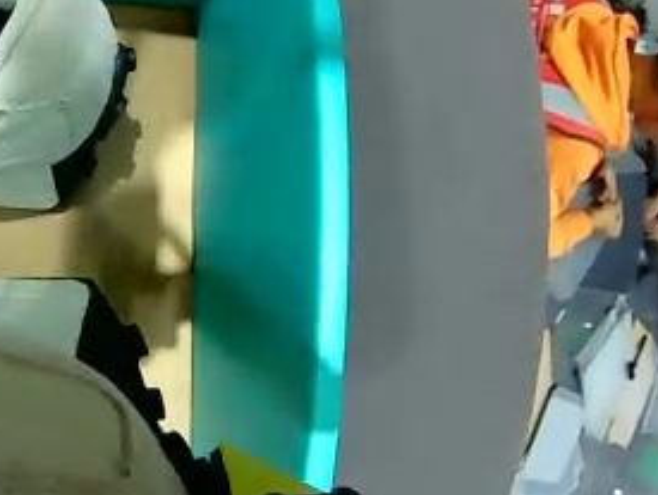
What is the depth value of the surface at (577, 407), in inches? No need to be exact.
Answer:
66 inches.
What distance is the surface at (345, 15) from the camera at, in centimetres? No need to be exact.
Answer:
Close to 29 centimetres.
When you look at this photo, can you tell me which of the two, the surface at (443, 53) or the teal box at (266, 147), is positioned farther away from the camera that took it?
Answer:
The surface at (443, 53), it's more distant.
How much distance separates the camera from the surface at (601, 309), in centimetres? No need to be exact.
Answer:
Around 176 centimetres.
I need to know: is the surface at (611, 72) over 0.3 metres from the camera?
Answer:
Yes
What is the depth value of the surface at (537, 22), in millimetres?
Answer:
Somewhere near 802 millimetres.
